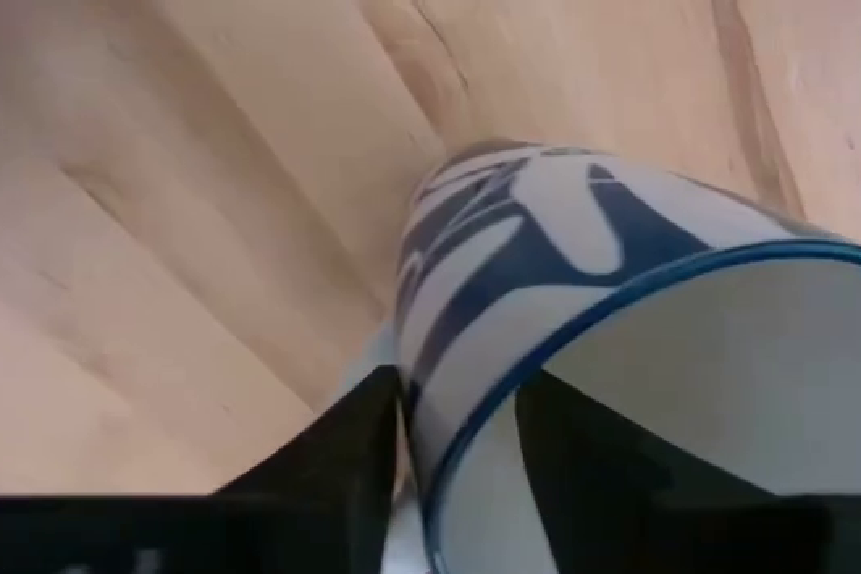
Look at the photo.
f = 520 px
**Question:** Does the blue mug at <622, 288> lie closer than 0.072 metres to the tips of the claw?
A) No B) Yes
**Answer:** B

